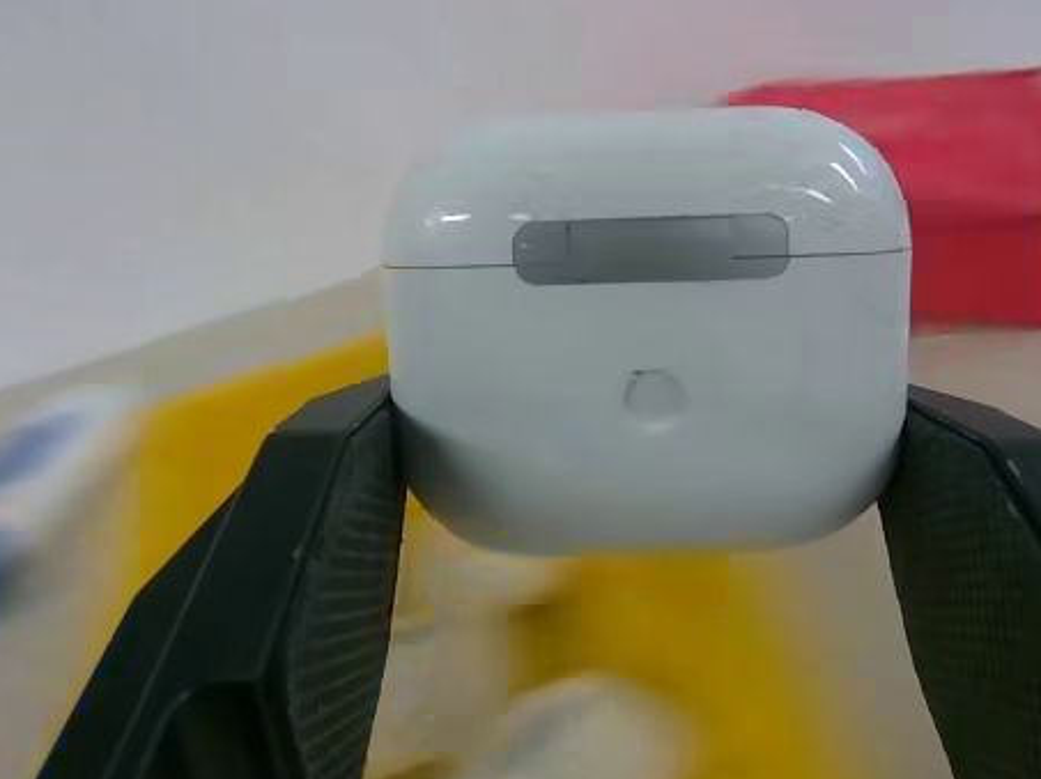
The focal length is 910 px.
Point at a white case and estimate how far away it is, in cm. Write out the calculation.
Pixel: (646, 327)
Opposite edges: (389, 340), (908, 322)
Size in the image = sqrt((908 - 389)**2 + (340 - 322)**2) = 519 px
Actual size ~ 5.1 cm
Depth = focal length * actual size / size in the image = 910 * 5.1 / 519 = 8.9 cm
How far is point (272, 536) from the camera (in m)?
0.067
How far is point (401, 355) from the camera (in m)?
0.090
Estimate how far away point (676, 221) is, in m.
0.086
